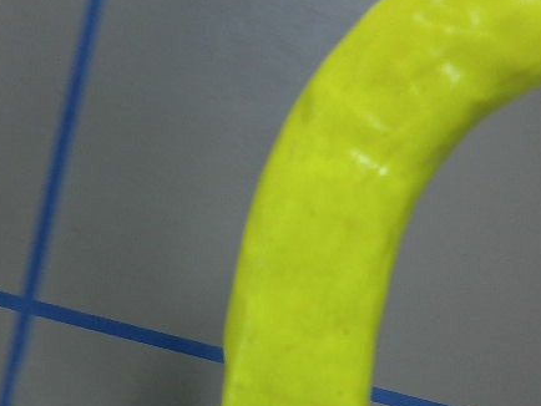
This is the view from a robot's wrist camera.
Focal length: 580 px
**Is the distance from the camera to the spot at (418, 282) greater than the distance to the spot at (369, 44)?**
Yes

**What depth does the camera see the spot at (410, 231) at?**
38.4 centimeters

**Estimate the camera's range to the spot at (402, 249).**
38.3 centimeters

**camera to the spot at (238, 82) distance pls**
38.1 centimeters

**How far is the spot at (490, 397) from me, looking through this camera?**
38.4 centimeters

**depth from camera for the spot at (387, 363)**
38.1 centimeters

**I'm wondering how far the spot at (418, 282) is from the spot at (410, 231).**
3.4 centimeters

